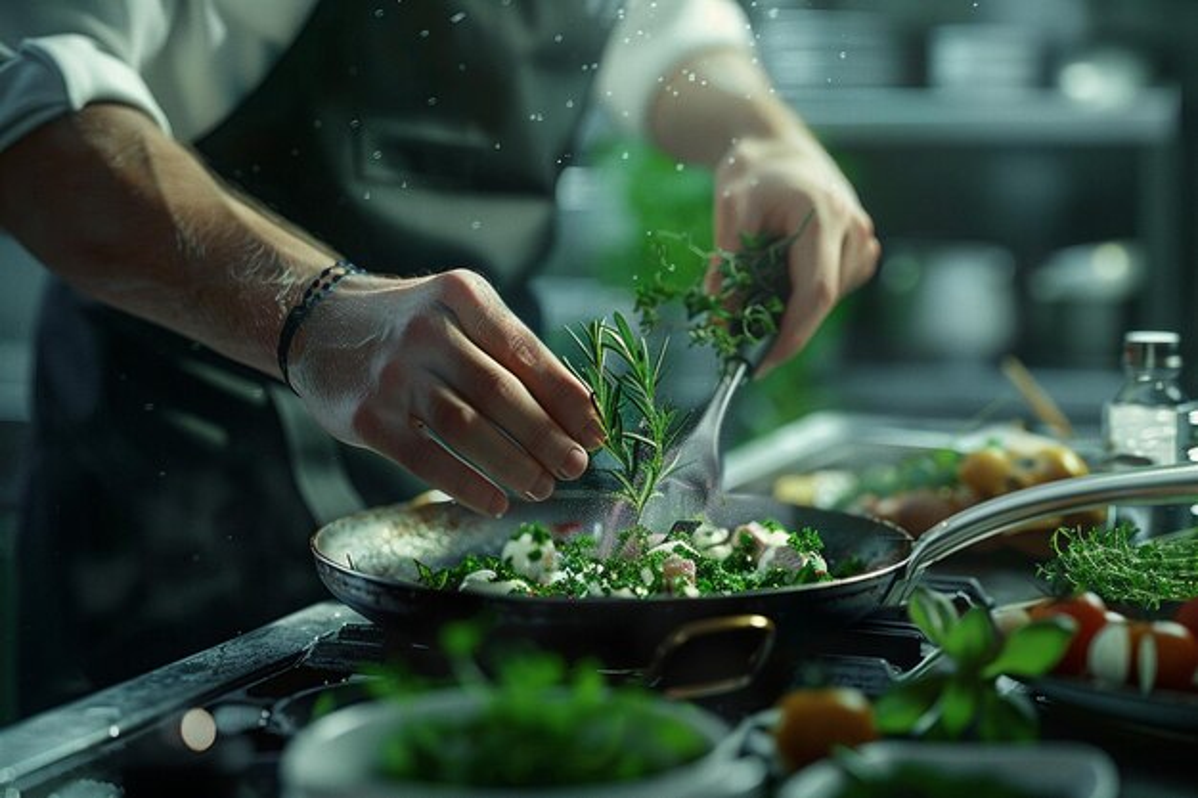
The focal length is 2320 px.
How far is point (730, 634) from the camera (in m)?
0.934
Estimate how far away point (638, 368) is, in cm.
111.5
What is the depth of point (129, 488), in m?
1.401
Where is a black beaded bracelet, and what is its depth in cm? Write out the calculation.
Location: (307, 307)
Opposite edges: (280, 372), (339, 261)
Span in pixels = √((339 - 280)² + (372 - 261)²) = 126 px
Actual span ≈ 6.1 cm
Distance = focal length · actual span / span in pixels = 2320 · 6.1 / 126 = 112.3 cm
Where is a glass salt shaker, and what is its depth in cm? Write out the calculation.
Location: (1147, 421)
Opposite edges: (1145, 536), (1149, 332)
Span in pixels = √((1149 - 1145)² + (536 - 332)²) = 204 px
Actual span ≈ 11.5 cm
Distance = focal length · actual span / span in pixels = 2320 · 11.5 / 204 = 130.8 cm
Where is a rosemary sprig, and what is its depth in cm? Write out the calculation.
Location: (628, 406)
Opposite edges: (603, 320), (651, 496)
Span in pixels = √((651 - 603)² + (496 - 320)²) = 182 px
Actual span ≈ 8.8 cm
Distance = focal length · actual span / span in pixels = 2320 · 8.8 / 182 = 112.2 cm
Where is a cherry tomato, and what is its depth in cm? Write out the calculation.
Location: (821, 724)
Opposite edges: (774, 739), (871, 707)
Span in pixels = √((871 - 774)² + (739 - 707)²) = 102 px
Actual span ≈ 3.8 cm
Distance = focal length · actual span / span in pixels = 2320 · 3.8 / 102 = 86.4 cm
